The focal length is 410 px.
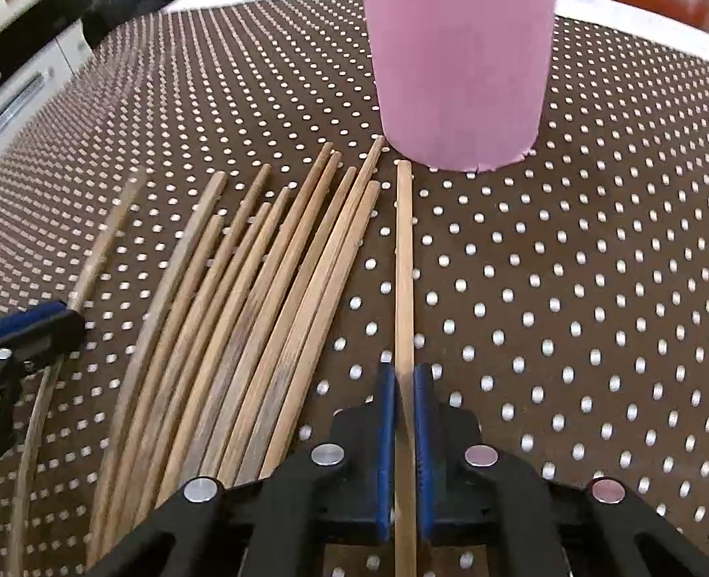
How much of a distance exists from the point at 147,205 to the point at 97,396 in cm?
9.8

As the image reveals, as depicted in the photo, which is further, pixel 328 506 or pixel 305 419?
pixel 305 419

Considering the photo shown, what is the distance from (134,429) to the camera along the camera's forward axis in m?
0.128

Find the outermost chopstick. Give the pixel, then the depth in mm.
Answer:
[403,256], 145 mm

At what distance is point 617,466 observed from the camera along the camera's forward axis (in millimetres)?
97

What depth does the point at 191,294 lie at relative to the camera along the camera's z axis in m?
0.156

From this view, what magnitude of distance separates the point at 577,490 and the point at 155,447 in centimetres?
12.9

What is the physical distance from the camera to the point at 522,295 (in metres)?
0.132

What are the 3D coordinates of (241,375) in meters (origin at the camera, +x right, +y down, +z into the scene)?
(-0.038, 0.029, 0.132)

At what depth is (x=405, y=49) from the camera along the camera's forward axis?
0.433ft

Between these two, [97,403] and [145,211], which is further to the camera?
[145,211]

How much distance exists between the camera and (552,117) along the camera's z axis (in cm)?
17.7

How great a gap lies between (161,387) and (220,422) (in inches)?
1.11

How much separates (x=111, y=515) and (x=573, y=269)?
0.192 m

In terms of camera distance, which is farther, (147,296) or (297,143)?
(297,143)

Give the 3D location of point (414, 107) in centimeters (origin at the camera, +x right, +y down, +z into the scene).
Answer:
(2.3, -7.3, 15.2)

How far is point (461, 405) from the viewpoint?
0.118 m

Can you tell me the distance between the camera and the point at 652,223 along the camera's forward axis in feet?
0.447
